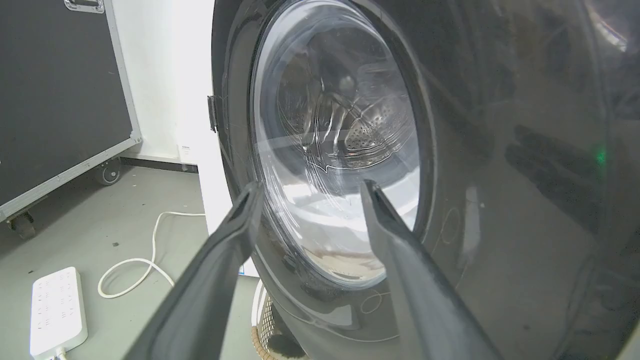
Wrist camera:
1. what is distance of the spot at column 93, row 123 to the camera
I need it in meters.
0.881
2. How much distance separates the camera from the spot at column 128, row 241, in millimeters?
773
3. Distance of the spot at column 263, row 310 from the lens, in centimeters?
47.7
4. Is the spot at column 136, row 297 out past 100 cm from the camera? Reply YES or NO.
NO
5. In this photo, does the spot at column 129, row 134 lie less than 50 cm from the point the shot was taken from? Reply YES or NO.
NO
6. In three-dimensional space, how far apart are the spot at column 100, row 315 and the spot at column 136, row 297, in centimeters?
7.8
